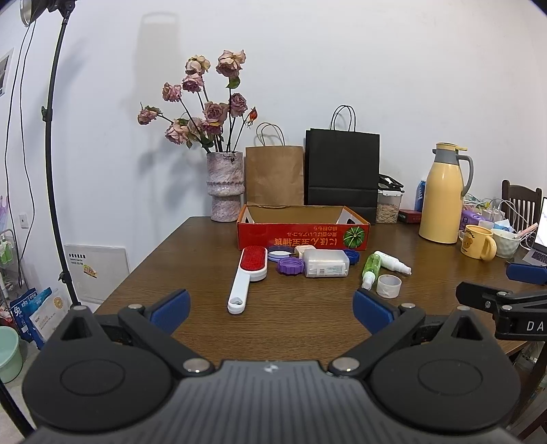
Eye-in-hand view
The camera sees the spot at pixel <256, 133> at a depth of 902mm.
The distance from the camera to the spot at pixel <144, 272> is 497mm.
Between the spot at pixel <145, 328> and the spot at pixel <300, 329>, the one that comes first in depth is the spot at pixel <145, 328>.
The 3D distance between the spot at pixel <457, 202> and the spot at pixel <300, 329> comes to 649mm.
A straight line from the spot at pixel <144, 272> to the spot at pixel <165, 150> would be 595mm long.
Of the spot at pixel <299, 122> and the spot at pixel <457, 202>, the shallower in depth is the spot at pixel <457, 202>.
The distance between the lens and the spot at pixel <165, 150> is 912mm.
The real-world distance between the spot at pixel <145, 328> and the spot at pixel <299, 122> is approximately 934mm.
